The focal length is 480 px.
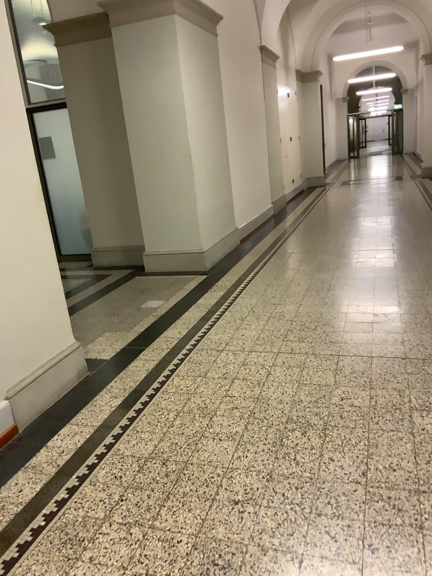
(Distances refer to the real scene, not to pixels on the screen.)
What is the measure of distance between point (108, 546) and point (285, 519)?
681 mm

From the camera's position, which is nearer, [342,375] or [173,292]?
[342,375]

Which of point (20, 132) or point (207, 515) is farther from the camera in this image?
point (20, 132)

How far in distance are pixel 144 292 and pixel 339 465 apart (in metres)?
3.24

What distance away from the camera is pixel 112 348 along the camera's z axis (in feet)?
11.9

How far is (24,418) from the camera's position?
269 centimetres

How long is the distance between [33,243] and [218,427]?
1503mm

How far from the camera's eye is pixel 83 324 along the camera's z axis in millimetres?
4160

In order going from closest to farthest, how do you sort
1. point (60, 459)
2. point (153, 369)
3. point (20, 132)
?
point (60, 459) → point (20, 132) → point (153, 369)

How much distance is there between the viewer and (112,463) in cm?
227

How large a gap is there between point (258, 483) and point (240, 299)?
2482mm

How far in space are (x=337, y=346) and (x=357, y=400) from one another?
72cm

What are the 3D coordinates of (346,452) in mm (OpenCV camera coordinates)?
(598, 775, 2174)

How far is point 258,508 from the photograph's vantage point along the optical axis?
1.91m

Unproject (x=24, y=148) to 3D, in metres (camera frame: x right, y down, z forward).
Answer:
(-1.09, -0.76, 2.73)

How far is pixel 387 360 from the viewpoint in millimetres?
2996

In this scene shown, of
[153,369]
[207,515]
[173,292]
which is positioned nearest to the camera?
[207,515]

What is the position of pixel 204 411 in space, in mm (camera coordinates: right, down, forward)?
(-56, 716, 2635)

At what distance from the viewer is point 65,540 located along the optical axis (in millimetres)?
1856

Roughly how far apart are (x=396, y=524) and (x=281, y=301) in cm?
259

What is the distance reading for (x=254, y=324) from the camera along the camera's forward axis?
381 cm

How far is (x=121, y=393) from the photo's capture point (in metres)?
2.93

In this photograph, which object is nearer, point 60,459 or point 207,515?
point 207,515
